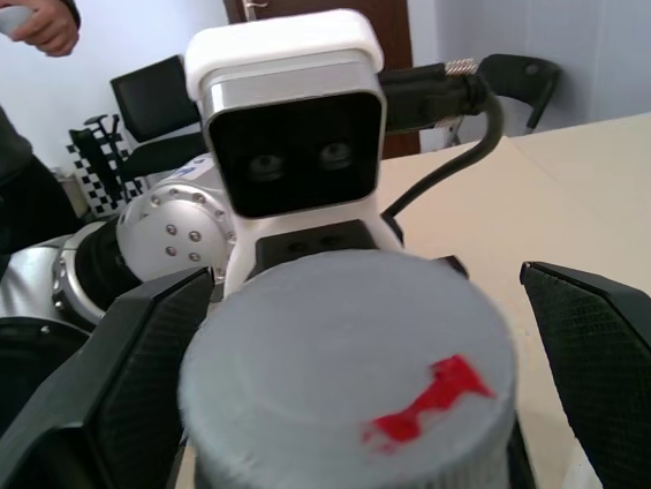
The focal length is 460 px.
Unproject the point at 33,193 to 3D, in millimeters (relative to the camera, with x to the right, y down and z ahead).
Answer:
(-574, -101, 896)

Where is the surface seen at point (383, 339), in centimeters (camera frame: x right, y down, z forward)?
(0.8, 1.4, 6.5)

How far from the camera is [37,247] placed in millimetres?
281

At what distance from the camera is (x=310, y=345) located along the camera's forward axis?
66 mm

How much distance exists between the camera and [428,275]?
0.074 metres

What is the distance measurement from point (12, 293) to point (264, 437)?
0.261 metres

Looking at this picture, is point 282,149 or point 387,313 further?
point 282,149

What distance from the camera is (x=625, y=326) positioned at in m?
0.067

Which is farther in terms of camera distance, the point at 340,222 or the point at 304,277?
the point at 340,222

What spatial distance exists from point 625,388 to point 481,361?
2.5cm

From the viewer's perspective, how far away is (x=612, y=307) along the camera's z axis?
71mm

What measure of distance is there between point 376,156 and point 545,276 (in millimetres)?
50

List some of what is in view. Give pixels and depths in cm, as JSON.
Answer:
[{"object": "lid", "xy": [347, 365], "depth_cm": 6.3}]

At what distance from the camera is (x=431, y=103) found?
0.124m

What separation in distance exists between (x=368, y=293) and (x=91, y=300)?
217 mm

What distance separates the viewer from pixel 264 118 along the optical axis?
0.102 m

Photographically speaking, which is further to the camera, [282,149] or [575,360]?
[282,149]

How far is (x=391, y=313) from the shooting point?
0.225 feet
